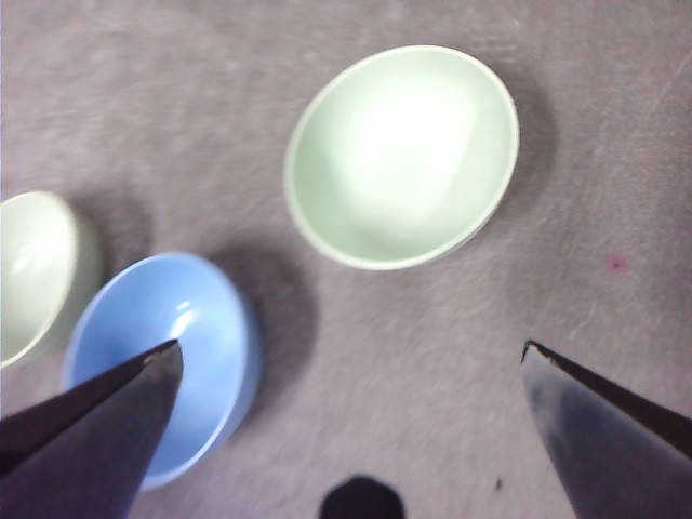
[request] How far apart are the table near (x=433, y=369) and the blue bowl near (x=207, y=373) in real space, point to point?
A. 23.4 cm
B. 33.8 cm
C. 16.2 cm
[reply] C. 16.2 cm
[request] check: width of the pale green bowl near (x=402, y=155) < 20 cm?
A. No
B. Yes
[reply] B. Yes
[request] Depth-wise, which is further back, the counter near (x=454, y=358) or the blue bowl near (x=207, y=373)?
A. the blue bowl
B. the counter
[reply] A. the blue bowl
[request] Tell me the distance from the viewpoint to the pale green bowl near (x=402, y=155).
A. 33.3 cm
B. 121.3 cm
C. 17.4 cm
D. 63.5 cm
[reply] A. 33.3 cm
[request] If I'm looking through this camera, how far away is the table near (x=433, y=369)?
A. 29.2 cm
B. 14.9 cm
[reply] A. 29.2 cm
